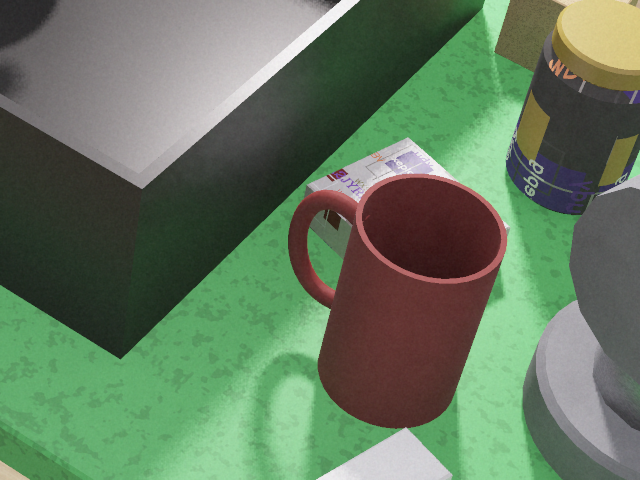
Q1. Compute the depth difference, the jar @ x=580, y=109 minus the mug @ x=396, y=312.
A: 0.285 m
B: 0.195 m
C: 0.133 m
D: 0.417 m
A1. C

Q2. 0.4 m — is point x=292, y=158 closer than that to the camera?
A: Yes
B: No
A2. B

Q3. Depth of point x=345, y=332 from the viewer?
A: 0.498 m
B: 0.313 m
C: 0.791 m
D: 0.197 m
A3. C

Q4. I need to know if point x=240, y=123 is closer than 1 m to the camera.
A: Yes
B: No
A4. A

Q5. Next, the distance between point x=401, y=183 and the jar @ x=580, y=109.
A: 0.095 m
B: 0.390 m
C: 0.152 m
D: 0.244 m
A5. C

Q6. point x=568, y=282 further than 0.4 m from cam
A: Yes
B: No
A6. A

